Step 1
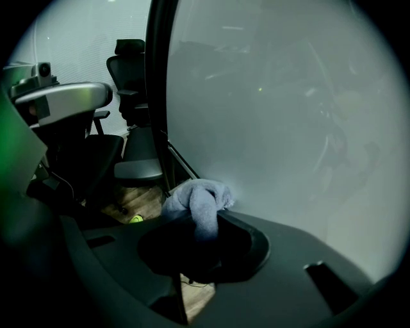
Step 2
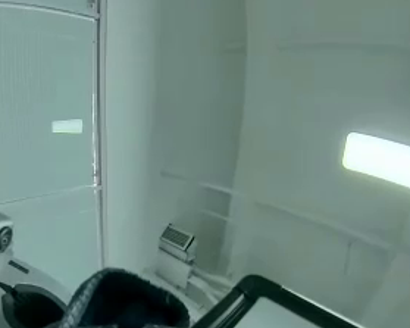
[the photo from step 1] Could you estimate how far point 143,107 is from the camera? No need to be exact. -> About 59 cm from the camera.
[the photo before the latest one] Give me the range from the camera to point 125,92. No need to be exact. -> Depth: 52 cm.
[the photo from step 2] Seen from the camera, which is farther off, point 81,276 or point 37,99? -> Point 81,276 lies farther out.
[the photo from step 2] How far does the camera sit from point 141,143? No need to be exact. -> About 172 cm from the camera.
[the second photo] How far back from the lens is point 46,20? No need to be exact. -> 100 cm from the camera.
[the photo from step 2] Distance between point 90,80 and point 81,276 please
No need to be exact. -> Roughly 153 cm.
